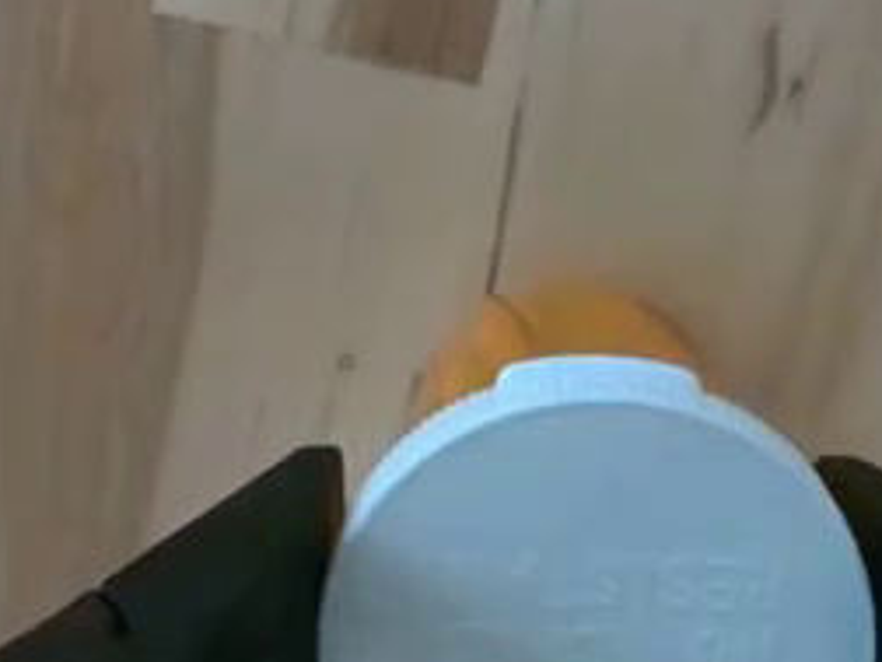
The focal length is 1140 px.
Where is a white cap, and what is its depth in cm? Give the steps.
Position in the image: (596, 618)
Edge pixels: (323, 626), (873, 626)
Span in the image = 873 - 323 = 550 px
True span ≈ 4.3 cm
Distance = focal length * true span / span in the image = 1140 * 4.3 / 550 = 8.9 cm
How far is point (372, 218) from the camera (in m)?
0.153
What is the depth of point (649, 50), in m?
0.149
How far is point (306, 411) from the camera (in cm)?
15.8
